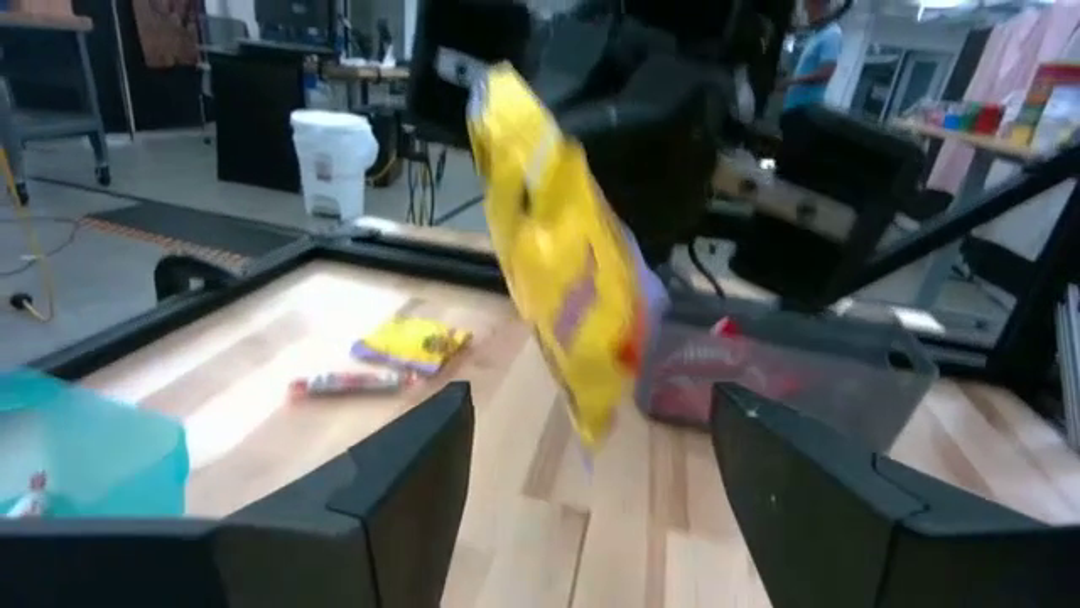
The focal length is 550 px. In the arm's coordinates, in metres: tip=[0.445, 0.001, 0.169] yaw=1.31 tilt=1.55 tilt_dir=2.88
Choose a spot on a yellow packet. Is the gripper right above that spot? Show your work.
Yellow packet: at (414, 343)
Going straight down, the gripper lands at: (595, 404)
Gap right in the picture: about -0.099 m
Gap up in the picture: about 0.310 m
Picture right, in the arm's axes = (cos(yaw), sin(yaw)) = (cos(1.31), sin(1.31)) = (0.258, 0.966)
Picture up, in the arm's axes = (-sin(yaw), cos(yaw)) = (-0.966, 0.258)
Move = gap right * picture right + gap up * picture up = -0.099 * (0.258, 0.966) + 0.310 * (-0.966, 0.258) = (-0.325, -0.016) m
Target = tip + move = (0.445, 0.001) + (-0.325, -0.016) = (0.120, -0.015) m
Distance to move = sqrt((-0.325)^2 + (-0.016)^2) = 0.325 m
Lined up (within 0.02 m)? 0.325 >= 0.02, so no
